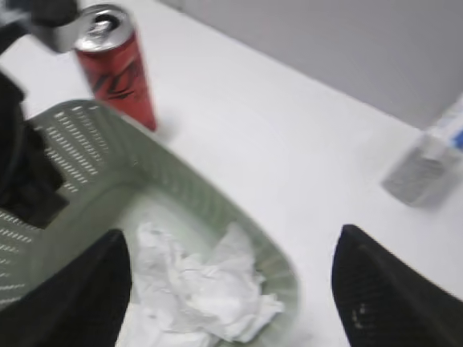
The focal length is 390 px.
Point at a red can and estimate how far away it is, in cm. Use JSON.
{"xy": [107, 50], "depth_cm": 27.5}
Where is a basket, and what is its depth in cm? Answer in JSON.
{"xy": [125, 182], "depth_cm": 37.6}
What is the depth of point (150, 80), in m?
0.465
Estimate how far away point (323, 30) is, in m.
0.436
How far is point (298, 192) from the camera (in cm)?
39.8
